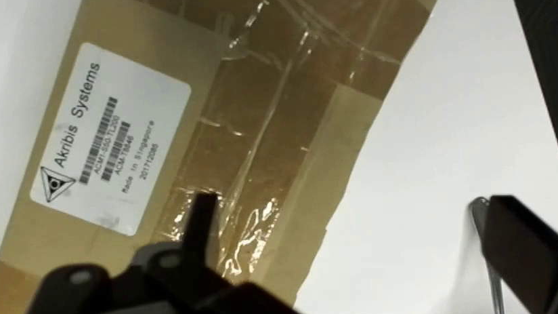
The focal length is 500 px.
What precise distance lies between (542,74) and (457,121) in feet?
3.720

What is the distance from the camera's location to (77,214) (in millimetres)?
219

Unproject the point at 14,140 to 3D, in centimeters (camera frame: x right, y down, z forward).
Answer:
(-14.4, -0.9, 26.5)

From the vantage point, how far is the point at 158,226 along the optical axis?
0.750 ft

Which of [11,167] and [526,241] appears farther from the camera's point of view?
[11,167]

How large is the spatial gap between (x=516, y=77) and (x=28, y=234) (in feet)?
1.021

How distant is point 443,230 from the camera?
0.362 m

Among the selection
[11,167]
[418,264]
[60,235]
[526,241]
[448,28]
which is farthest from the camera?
[418,264]

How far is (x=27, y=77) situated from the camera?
0.258 meters

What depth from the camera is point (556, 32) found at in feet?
4.201

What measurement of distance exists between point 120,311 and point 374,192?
0.247 m

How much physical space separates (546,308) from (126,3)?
0.180 m

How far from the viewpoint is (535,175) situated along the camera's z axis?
1.224 feet

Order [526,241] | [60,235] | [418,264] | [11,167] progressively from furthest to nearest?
[418,264], [11,167], [60,235], [526,241]

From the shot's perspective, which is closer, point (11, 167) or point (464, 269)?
point (11, 167)

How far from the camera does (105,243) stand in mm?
225

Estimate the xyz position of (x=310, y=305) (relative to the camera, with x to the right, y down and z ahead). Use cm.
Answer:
(2.1, 10.3, 34.5)

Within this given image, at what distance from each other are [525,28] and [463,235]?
3.496 feet

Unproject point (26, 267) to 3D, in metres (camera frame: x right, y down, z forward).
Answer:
(-0.115, 0.050, 0.222)

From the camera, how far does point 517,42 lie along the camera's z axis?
33.5 centimetres

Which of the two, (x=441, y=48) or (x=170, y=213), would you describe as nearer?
(x=170, y=213)

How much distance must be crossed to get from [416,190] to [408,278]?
0.223ft

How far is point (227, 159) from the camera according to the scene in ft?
0.749
